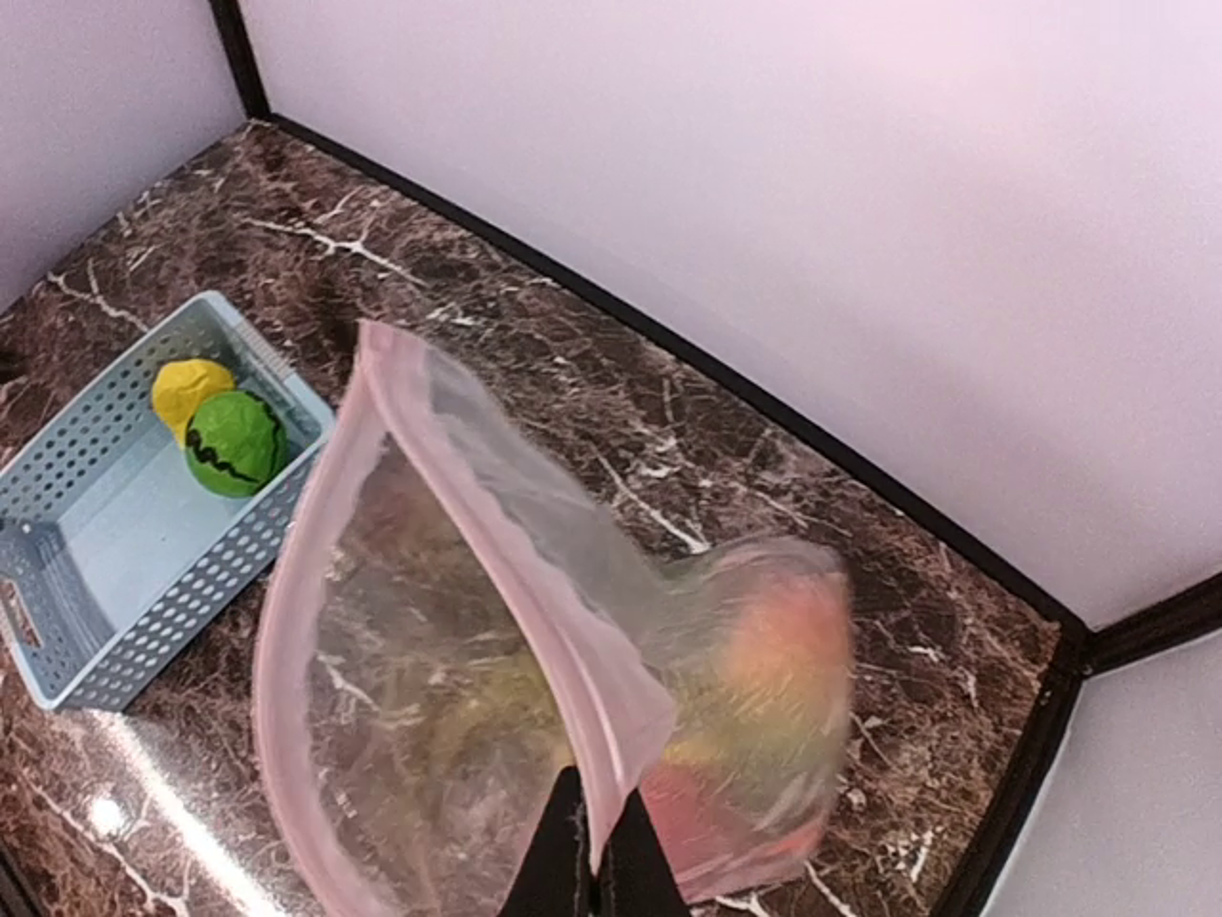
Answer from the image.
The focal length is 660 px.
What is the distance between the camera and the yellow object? 17.4 in
